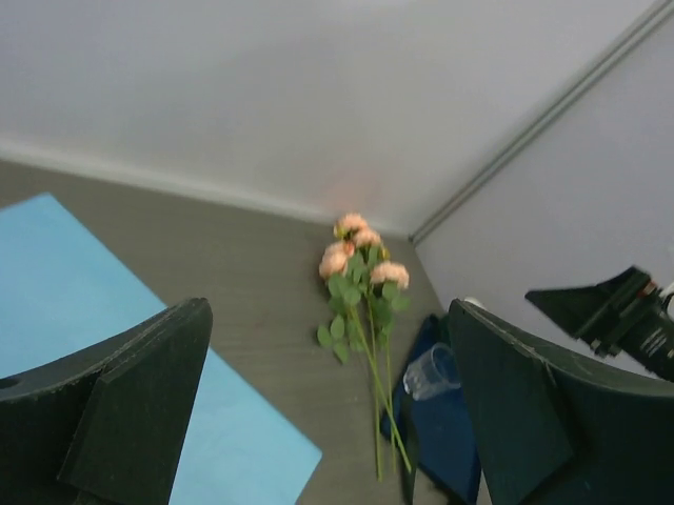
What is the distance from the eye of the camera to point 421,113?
2.725 ft

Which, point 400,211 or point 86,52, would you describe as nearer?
point 86,52

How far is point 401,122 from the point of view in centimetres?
83.6

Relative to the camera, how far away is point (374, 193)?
0.990m

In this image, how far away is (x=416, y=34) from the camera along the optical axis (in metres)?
0.685

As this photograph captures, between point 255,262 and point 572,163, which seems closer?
point 255,262

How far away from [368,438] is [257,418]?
0.648 ft

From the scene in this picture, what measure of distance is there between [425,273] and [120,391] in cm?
105.7

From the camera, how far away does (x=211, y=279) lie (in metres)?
0.690

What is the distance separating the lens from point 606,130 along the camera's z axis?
0.838 metres

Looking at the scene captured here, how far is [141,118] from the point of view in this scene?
655 millimetres

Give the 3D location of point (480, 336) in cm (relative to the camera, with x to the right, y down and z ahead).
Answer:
(4.1, 2.3, 11.8)

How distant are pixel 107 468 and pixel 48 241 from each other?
0.608 metres

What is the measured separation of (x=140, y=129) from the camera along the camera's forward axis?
67.0cm

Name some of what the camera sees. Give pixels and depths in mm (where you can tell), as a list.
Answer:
- flowers (363,305)
- ribbon (410,451): 688 mm
- paper (242,443): 554 mm

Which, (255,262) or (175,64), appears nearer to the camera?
(175,64)

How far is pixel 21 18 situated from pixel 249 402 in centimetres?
57.5

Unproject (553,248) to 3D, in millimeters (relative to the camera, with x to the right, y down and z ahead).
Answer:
(468, -13, 894)
